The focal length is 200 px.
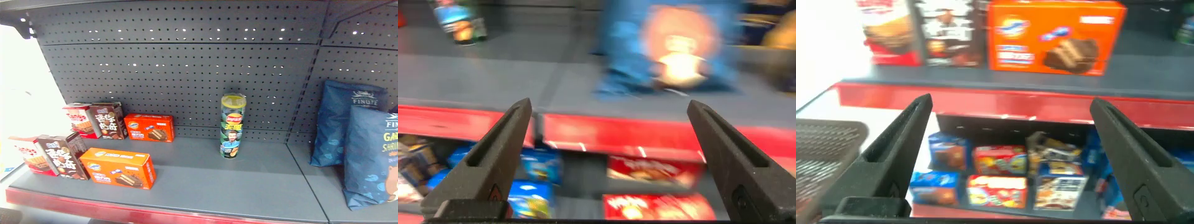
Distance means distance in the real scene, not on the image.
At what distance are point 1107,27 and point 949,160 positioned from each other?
0.512 metres

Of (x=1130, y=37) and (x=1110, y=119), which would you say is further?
(x=1130, y=37)

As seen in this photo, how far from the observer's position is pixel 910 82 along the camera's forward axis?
0.299 metres

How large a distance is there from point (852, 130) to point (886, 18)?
0.572 ft

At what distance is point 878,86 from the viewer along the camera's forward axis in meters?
0.302

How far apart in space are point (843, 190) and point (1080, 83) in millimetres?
292

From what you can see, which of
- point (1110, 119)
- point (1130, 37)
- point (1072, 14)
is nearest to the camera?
point (1110, 119)

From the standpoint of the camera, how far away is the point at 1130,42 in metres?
0.426

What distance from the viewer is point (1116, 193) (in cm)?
43.3

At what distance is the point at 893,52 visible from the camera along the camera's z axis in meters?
0.324

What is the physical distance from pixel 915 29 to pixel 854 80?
0.122 meters

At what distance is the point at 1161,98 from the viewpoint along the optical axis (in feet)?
0.882

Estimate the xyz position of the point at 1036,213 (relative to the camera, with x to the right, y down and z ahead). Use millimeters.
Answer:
(107, 247, 513)

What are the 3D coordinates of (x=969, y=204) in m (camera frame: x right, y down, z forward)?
(-0.066, 0.235, 0.541)

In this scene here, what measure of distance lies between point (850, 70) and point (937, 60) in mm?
144

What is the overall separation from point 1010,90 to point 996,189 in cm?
29.3

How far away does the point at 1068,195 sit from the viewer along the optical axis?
46.7 centimetres

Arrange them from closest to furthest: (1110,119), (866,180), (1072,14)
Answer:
(866,180), (1110,119), (1072,14)

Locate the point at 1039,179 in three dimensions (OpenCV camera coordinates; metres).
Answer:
(0.098, 0.138, 0.447)

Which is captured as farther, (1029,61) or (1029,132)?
(1029,132)

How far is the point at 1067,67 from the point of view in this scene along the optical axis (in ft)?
0.986

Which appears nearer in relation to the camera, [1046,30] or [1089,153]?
[1046,30]

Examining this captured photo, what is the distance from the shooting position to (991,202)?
52.0 centimetres
